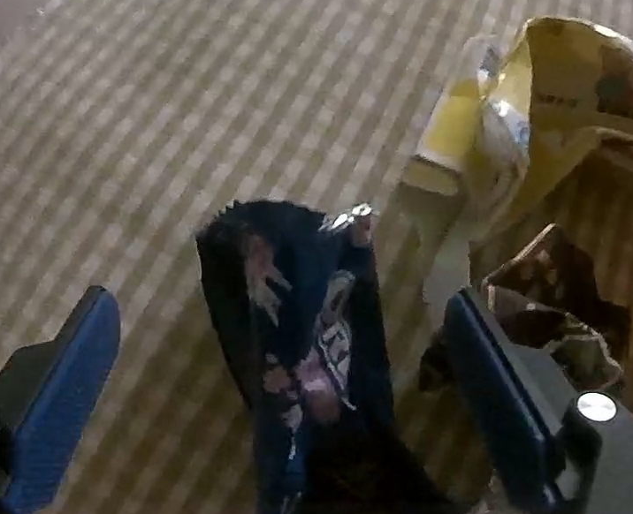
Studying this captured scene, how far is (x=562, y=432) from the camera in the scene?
0.076m

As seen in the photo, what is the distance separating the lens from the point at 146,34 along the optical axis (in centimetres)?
19.9

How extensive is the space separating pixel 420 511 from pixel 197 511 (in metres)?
0.064

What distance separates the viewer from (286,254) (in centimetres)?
11.3

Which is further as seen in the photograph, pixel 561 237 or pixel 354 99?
pixel 354 99

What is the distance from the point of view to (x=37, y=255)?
0.554 ft

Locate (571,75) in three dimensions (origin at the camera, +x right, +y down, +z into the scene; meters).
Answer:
(0.084, -0.055, 0.155)

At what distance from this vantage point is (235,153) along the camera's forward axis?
18.3 centimetres

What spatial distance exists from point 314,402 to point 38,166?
0.433 ft

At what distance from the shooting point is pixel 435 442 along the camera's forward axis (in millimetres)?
156

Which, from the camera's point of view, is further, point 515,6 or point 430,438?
point 515,6

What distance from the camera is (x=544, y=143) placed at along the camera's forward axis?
15.9cm

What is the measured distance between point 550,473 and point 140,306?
132 mm

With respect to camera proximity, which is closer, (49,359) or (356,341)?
(49,359)

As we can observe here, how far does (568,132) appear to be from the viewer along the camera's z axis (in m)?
0.159

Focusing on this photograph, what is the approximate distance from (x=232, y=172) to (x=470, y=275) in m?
0.086

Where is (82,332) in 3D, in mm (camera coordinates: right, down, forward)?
(-44, 16, 96)

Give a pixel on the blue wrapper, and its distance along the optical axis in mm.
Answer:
[317, 387], 125 mm
